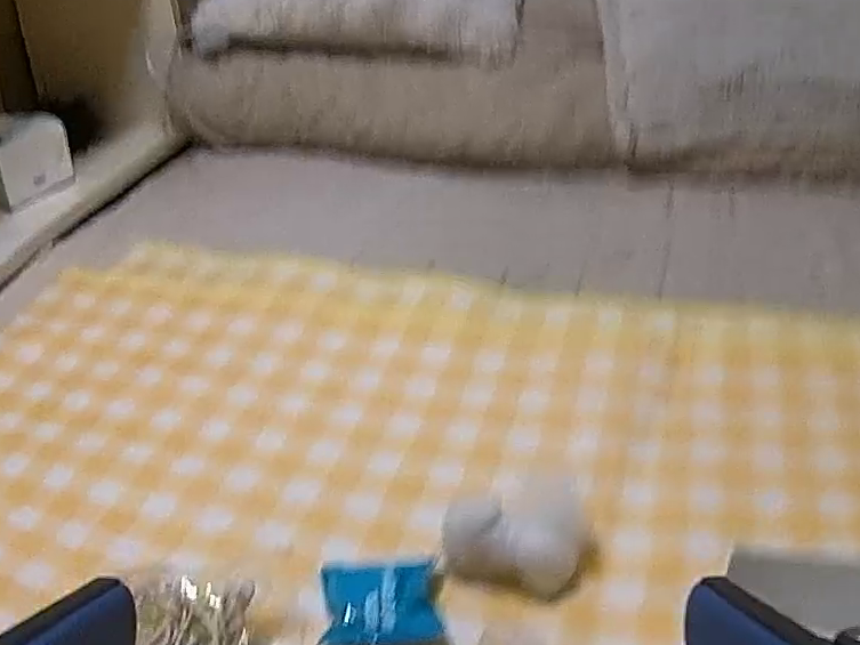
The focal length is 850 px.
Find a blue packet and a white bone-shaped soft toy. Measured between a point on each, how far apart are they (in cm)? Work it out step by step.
Blue packet: pixel (383, 604), depth ≈ 40.4 cm
White bone-shaped soft toy: pixel (535, 541), depth ≈ 41.1 cm
Difference in the image plane ≈ 8.0 cm
Depth difference = 41.1 - 40.4 = 0.7 cm
Distance = sqrt(difference in the image plane^2 + depth difference^2) = sqrt(8.0^2 + 0.7^2) = 8.0 cm
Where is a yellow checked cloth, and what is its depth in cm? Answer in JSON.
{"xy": [262, 418], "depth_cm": 54.9}
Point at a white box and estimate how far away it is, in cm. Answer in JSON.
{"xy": [8, 160], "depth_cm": 79.5}
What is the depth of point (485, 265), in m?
0.709
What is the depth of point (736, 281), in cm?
64.8
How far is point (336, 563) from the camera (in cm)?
44.8
